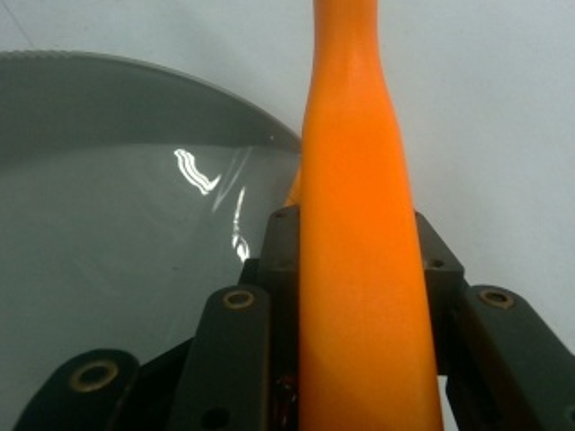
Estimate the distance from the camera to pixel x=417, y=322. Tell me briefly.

6.8 cm or so.

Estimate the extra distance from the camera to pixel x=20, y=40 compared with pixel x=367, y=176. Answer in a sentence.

That's about 12.0 cm.

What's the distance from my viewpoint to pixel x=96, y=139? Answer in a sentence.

It's about 16.8 cm away.

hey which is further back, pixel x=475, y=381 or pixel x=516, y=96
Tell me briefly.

Pixel x=516, y=96.

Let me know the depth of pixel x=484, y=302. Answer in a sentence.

That's 6.9 cm.

